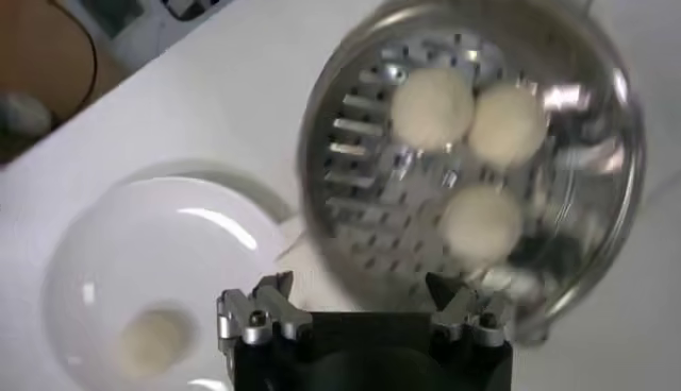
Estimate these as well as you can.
Between the surface at (608, 291) and the plate near (161, 235), what's the distance? Answer: about 67.5 cm
Which is farther from the spot the photo was taken from, the surface at (43, 337) or the surface at (608, 291)? Answer: the surface at (608, 291)
how far away is the plate near (161, 235) from the camera in this shot Answer: about 44.7 cm
